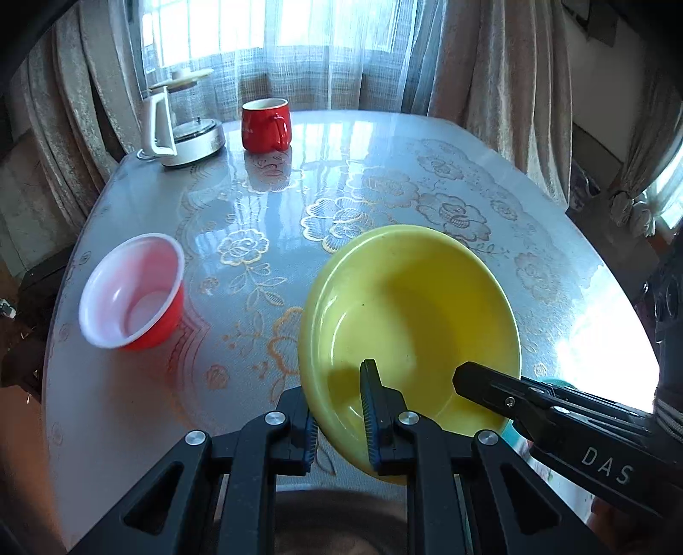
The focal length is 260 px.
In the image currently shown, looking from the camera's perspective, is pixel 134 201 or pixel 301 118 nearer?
pixel 134 201

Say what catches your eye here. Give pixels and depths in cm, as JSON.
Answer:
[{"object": "counter", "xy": [384, 171], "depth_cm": 37.5}, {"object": "yellow bowl", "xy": [410, 316], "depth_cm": 14.6}]

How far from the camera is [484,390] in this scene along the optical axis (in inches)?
4.14

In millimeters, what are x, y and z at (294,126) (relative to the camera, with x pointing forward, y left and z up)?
(469, 95, 365)

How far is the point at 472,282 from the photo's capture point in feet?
0.438

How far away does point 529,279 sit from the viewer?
275 mm

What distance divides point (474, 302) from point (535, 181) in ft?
4.017

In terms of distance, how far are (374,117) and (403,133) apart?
114 millimetres

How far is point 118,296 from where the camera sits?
184 mm

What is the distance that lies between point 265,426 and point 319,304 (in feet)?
0.156

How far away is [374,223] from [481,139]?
80.9cm

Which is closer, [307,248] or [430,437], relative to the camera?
[430,437]

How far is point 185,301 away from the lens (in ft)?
0.705

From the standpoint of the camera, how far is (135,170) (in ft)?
1.182

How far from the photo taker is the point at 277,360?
19.4 cm

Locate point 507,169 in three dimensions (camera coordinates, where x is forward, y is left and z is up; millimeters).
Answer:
(484, -411, 311)

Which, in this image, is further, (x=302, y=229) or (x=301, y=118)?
(x=301, y=118)

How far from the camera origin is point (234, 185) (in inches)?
12.73
